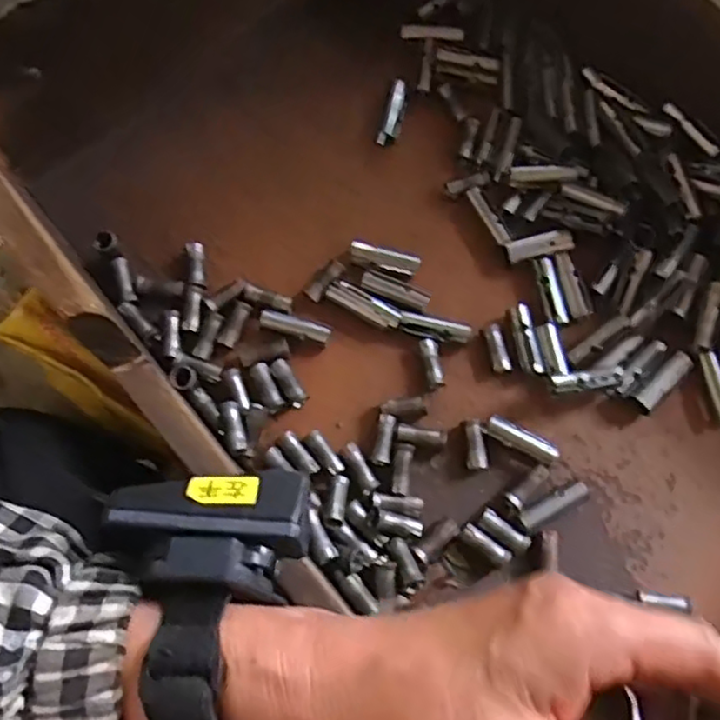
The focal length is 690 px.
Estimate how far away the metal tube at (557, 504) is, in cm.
34.0
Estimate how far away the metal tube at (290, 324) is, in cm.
35.7
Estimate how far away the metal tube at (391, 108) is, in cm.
39.6
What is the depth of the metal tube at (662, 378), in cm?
35.5
